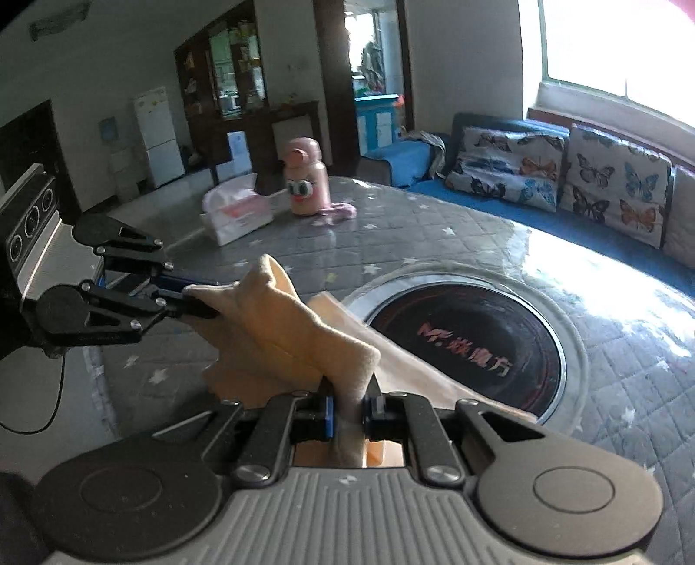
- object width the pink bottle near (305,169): 85 mm
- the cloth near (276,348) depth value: 163 mm
